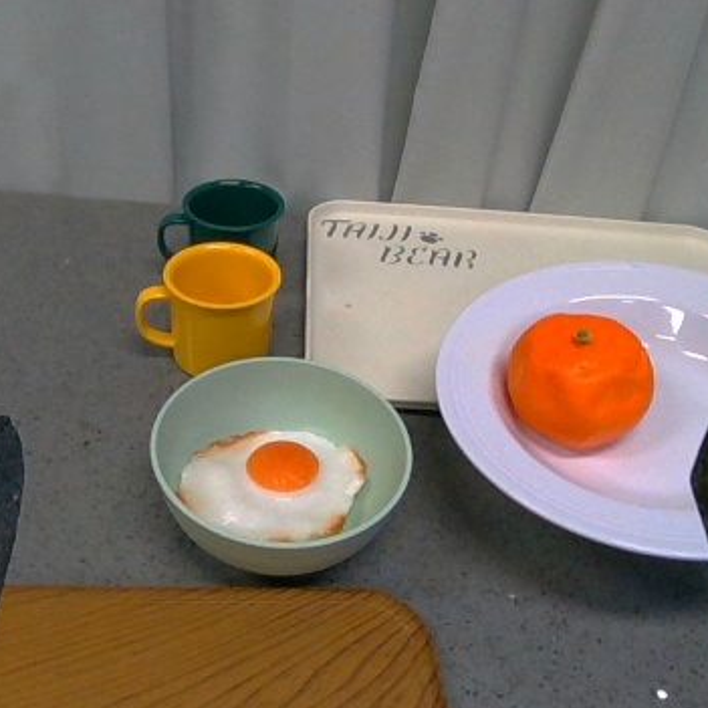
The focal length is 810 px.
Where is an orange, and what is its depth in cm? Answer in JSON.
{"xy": [581, 374], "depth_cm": 43.1}
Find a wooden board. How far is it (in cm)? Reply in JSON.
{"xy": [97, 676], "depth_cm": 34.5}
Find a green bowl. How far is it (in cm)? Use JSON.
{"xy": [253, 394], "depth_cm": 46.6}
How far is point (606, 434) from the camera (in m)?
0.436
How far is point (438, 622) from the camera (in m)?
0.393
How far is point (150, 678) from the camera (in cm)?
34.5
